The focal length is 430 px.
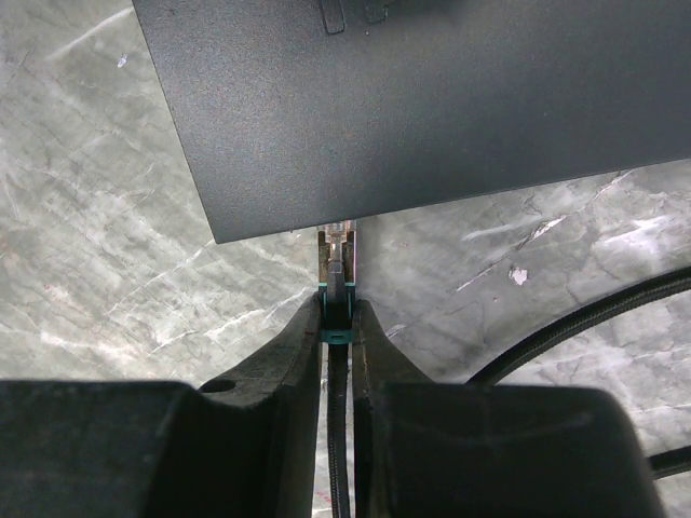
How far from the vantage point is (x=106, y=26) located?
12.6 centimetres

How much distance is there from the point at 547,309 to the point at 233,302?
0.110 meters

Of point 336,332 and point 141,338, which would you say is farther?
point 141,338

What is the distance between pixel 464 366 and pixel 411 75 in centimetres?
10.4

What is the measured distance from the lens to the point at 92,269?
159 mm

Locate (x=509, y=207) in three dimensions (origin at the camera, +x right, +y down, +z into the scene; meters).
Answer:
(0.048, -0.015, 0.131)

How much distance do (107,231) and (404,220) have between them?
4.17 inches

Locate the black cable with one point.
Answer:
(339,432)

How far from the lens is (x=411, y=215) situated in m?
0.136

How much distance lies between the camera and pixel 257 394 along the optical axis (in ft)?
0.225

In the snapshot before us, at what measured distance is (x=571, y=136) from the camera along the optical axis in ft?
0.321

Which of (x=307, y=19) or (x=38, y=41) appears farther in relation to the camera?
(x=38, y=41)

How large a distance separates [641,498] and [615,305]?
0.414 ft

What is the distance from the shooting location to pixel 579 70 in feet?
0.306

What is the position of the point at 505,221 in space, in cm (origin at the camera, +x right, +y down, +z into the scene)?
(4.8, -1.1, 13.3)

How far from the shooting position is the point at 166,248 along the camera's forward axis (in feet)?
0.497

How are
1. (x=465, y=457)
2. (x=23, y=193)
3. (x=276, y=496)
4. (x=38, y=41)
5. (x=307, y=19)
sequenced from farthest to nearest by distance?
(x=23, y=193) → (x=38, y=41) → (x=307, y=19) → (x=276, y=496) → (x=465, y=457)

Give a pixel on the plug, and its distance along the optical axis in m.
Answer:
(338, 254), 0.127 m

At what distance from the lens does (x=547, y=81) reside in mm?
94
